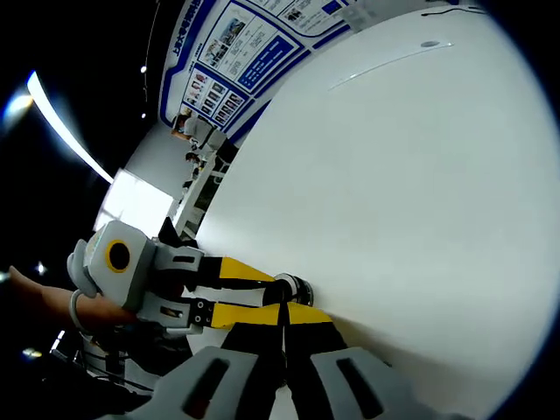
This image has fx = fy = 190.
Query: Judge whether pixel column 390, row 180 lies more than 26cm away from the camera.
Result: no
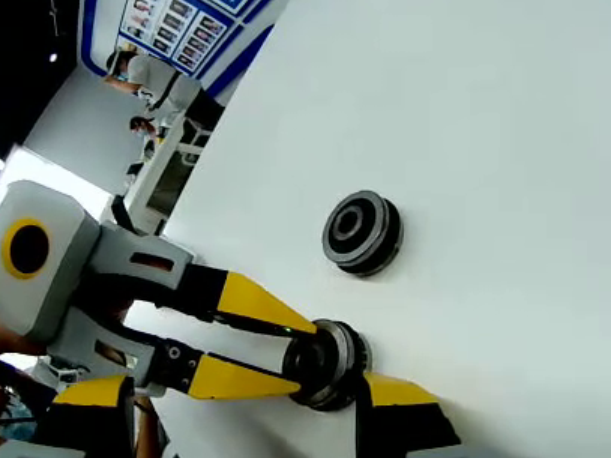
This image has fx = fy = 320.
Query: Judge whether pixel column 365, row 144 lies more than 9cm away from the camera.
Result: yes
